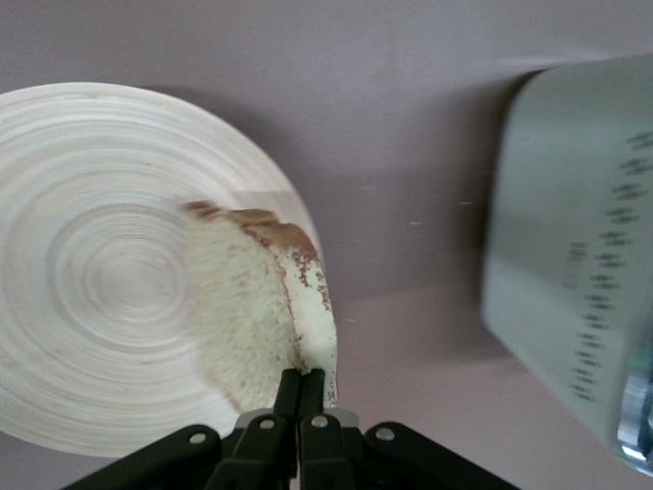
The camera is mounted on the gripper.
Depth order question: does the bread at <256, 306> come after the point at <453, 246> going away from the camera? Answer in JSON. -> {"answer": false}
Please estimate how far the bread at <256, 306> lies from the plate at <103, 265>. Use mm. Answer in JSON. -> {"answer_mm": 202}
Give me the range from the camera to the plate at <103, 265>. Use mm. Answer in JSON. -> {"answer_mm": 300}
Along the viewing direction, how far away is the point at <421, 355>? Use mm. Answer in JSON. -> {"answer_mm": 402}
